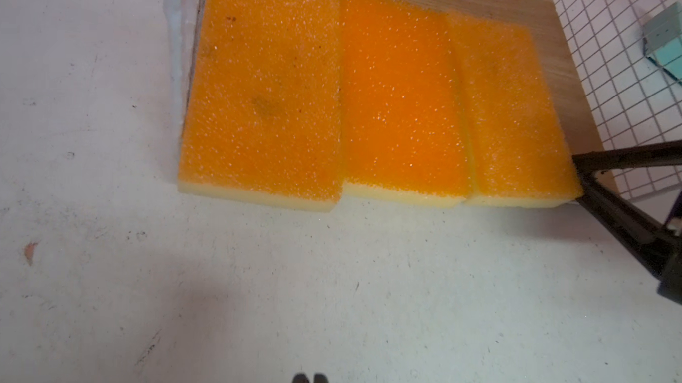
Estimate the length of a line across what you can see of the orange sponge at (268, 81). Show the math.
Physical size ≈ 6.7 cm
Edges: (194, 70), (338, 92)
Size in pixels = √((338 - 194)² + (92 - 70)²) = 146 px
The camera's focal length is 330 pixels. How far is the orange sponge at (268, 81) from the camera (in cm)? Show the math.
Depth = focal length × physical size / size in pixels = 330 × 6.7 / 146 = 15.1 cm
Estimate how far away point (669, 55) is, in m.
0.34
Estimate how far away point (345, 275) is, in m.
0.17
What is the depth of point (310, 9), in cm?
17.7
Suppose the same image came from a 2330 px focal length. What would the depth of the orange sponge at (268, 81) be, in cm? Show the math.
Depth = focal length × physical size / size in pixels = 2330 × 6.7 / 146 = 106.9 cm
